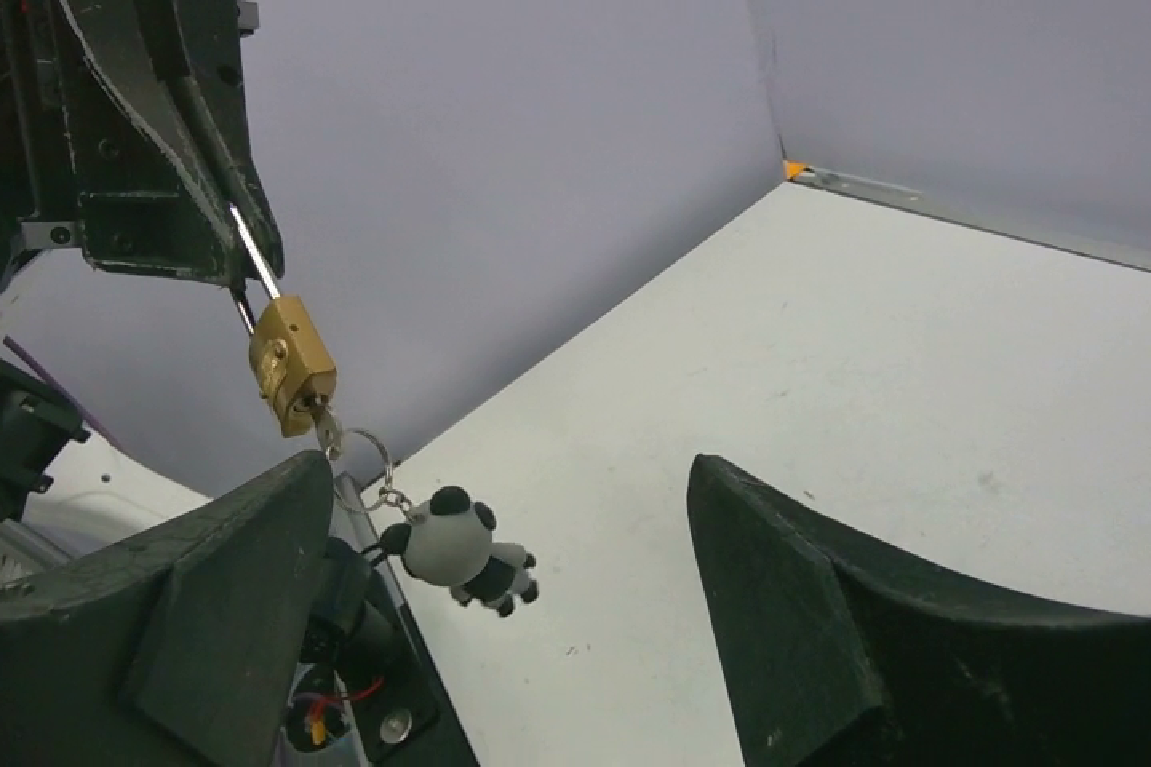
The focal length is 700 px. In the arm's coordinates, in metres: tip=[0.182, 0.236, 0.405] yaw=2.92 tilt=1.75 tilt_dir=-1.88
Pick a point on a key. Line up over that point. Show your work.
Key: at (325, 425)
Where the gripper would land: below the image
Offset right in the image ≈ -0.054 m
Offset up in the image ≈ 0.034 m
Image right, in the arm's axes = (cos(yaw), sin(yaw)) = (cos(2.92), sin(2.92)) = (-0.976, 0.220)
Image up, in the arm's axes = (-sin(yaw), cos(yaw)) = (-0.220, -0.976)
Move = offset right * image right + offset up * image up = -0.054 * (-0.976, 0.220) + 0.034 * (-0.220, -0.976) = (0.045, -0.045) m
Goal = tip + move = (0.182, 0.236) + (0.045, -0.045) = (0.227, 0.191) m
Length of the move = sqrt(0.045^2 + (-0.045)^2) = 0.064 m
Lined up already (within 0.02 m)? 0.064 >= 0.02, so no
